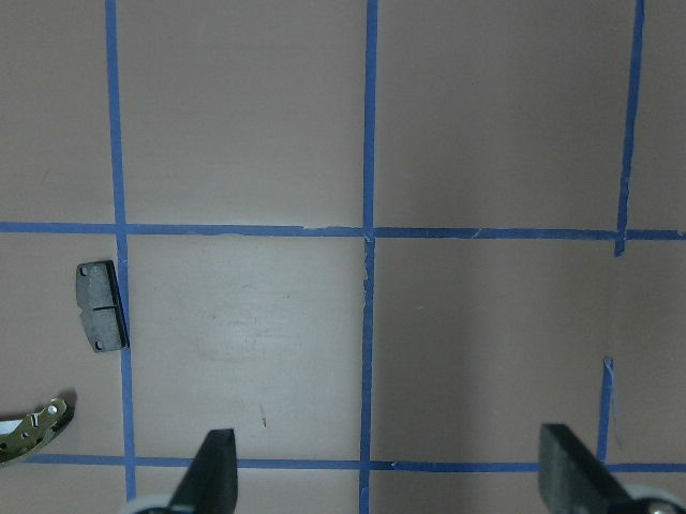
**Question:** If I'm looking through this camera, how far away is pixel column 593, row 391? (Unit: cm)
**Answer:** From the lens, pixel column 593, row 391 is about 50.0 centimeters away.

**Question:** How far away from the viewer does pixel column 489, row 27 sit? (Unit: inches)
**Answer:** Seen from the camera, pixel column 489, row 27 lies at a depth of 18.0 inches.

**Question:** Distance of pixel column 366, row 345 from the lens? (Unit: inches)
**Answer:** Measured from the camera, pixel column 366, row 345 is 19.5 inches away.

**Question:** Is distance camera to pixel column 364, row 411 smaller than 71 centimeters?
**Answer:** yes

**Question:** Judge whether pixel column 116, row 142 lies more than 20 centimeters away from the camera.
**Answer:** yes

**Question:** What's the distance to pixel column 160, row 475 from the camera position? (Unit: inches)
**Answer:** Pixel column 160, row 475 appears at a camera distance of 20.3 inches.

